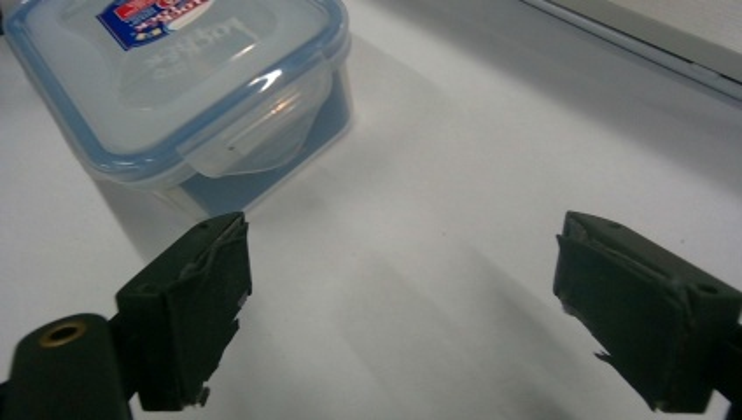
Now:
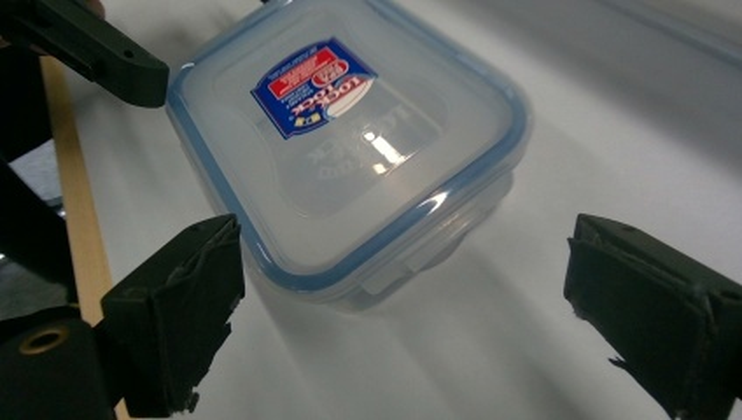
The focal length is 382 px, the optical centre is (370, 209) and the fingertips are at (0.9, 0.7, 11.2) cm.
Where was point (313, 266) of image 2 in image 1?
[141, 146]
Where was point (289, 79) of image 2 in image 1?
[135, 4]
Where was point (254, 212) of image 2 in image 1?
[88, 112]
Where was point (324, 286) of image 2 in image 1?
[144, 157]
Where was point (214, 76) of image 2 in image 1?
[60, 6]
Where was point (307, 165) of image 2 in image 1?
[143, 69]
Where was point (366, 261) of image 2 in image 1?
[192, 136]
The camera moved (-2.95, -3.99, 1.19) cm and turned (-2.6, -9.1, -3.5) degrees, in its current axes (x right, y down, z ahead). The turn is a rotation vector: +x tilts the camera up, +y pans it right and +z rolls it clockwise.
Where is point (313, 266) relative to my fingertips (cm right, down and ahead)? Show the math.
In image 1: (141, 146)
Lens distortion: small
With the camera's turn undone = (141, 146) rotated by (2.6, 9.1, 3.5) degrees = (220, 122)
Disparity in y = 122 - 266 = -144 px
Pixels from centre = 122 - 209 = -87 px
Depth = (focal length * move down - pixels from centre * move ahead) / disparity = (382 * (-3.99) - (-87) * 1.19) / (-144) = (-1524.18 - (-103.53)) / (-144) = -1420.65 / (-144) = 9.9 cm
Right of the camera = (x - centre x) * depth / focal length = (313 - 370) * 9.9 / 382 = -1.5 cm
Down from the camera = (y - centre y) * depth / focal length = (266 - 209) * 9.9 / 382 = 1.5 cm
Offset = (right, down, depth) - fingertips = (-1.5, 1.5, 9.9) - (0.9, 0.7, 11.2) = (-2.4, 0.8, -1.3) cm
Between the fingers? maybe
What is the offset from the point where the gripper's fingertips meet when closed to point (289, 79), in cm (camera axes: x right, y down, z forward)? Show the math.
In image 1: (135, 4)
Lens distortion: small
With the camera's turn undone = (135, 4) rotated by (2.6, 9.1, 3.5) degrees = (219, -13)
Disparity in y = -13 - 79 = -92 px
Pixels from centre = -13 - 209 = -222 px
Depth = (focal length * move down - pixels from centre * move ahead) / disparity = (382 * (-3.99) - (-222) * 1.19) / (-92) = (-1524.18 - (-264.18)) / (-92) = -1260 / (-92) = 13.7 cm
Right of the camera = (x - centre x) * depth / focal length = (289 - 370) * 13.7 / 382 = -2.9 cm
Down from the camera = (y - centre y) * depth / focal length = (79 - 209) * 13.7 / 382 = -4.7 cm
Offset = (right, down, depth) - fingertips = (-2.9, -4.7, 13.7) - (0.9, 0.7, 11.2) = (-3.8, -5.4, 2.5) cm
Between the fingers? no
